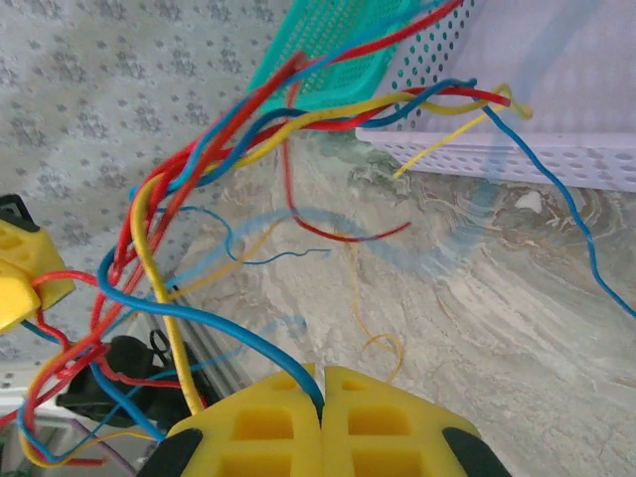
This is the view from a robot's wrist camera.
<question>At what distance from the camera does the point at (486, 141) appear, in m? Number only.</question>
<answer>0.274</answer>
<question>Based on this photo, what's the distance between the point at (486, 141) and the point at (159, 138), in m? Number only.</question>
<answer>0.585</answer>
<question>Tell which is farther away: the point at (51, 24) or the point at (461, 254).</question>
<answer>point at (51, 24)</answer>
<question>Say whether the point at (123, 58) is located less than 1 m from the camera that shot this.</question>
<answer>Yes.</answer>
<question>Can you tell how far the point at (437, 30) is from the camera, in m? Number only.</question>
<answer>0.403</answer>
